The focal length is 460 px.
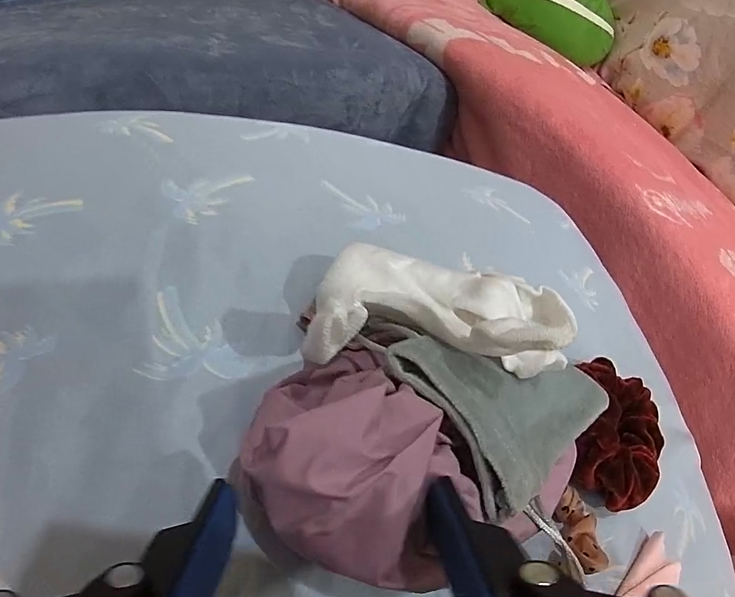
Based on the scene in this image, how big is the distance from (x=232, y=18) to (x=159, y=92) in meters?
0.23

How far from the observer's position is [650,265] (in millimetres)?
397

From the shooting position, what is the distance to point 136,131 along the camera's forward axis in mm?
243

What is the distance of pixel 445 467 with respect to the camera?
0.12 metres

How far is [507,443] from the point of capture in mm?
133

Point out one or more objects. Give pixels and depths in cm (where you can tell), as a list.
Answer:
- grey pouch (504, 419): 14.0 cm
- scrunchie (626, 442)

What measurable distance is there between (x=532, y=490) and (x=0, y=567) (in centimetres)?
17.5

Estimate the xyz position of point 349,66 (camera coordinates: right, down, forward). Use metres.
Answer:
(-0.016, -0.278, 0.492)

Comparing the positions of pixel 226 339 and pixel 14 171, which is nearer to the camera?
pixel 226 339

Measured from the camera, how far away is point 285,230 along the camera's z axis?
0.22m

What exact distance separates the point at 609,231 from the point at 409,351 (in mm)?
391

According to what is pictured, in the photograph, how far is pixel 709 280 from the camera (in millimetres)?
355

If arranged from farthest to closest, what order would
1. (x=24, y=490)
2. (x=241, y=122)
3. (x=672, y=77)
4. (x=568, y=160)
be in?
(x=672, y=77), (x=568, y=160), (x=241, y=122), (x=24, y=490)

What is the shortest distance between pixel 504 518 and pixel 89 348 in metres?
0.16

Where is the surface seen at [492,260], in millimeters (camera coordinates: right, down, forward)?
(76, -25, 272)

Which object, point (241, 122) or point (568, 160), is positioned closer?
point (241, 122)

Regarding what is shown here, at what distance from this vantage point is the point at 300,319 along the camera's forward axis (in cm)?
18.6

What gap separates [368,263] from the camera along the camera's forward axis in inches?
6.72
